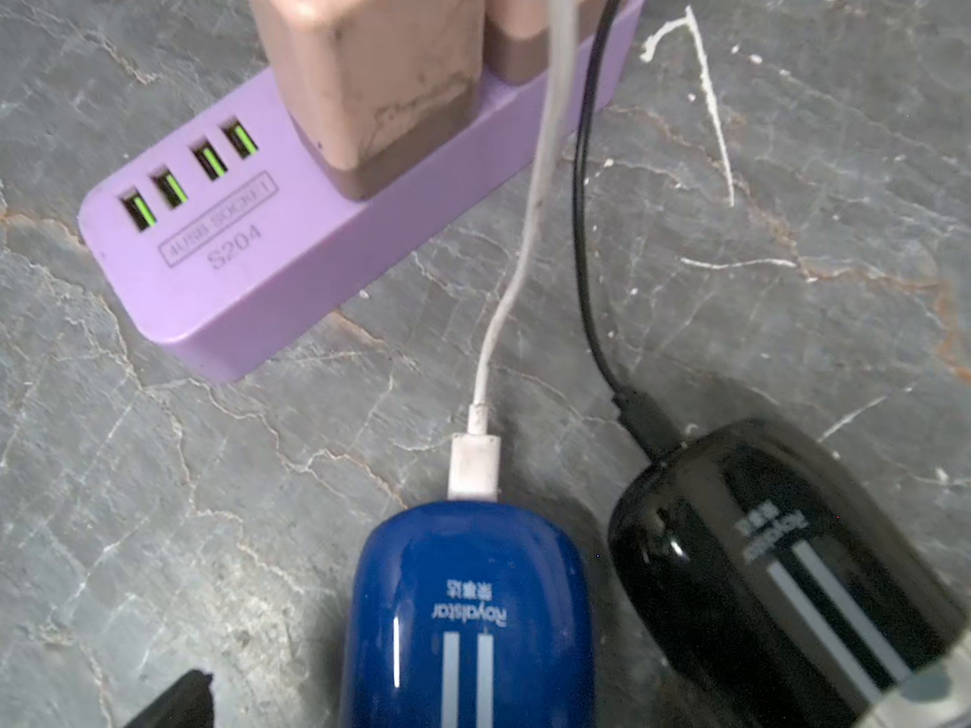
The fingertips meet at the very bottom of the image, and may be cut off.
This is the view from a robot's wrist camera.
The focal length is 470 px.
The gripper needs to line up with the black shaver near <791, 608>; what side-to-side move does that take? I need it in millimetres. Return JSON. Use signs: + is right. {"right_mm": 66}
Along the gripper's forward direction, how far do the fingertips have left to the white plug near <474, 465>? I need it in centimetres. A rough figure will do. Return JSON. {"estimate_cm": 4}
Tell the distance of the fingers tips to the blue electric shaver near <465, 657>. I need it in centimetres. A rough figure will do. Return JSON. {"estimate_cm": 1}
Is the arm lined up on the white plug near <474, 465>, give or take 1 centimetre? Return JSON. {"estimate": false}
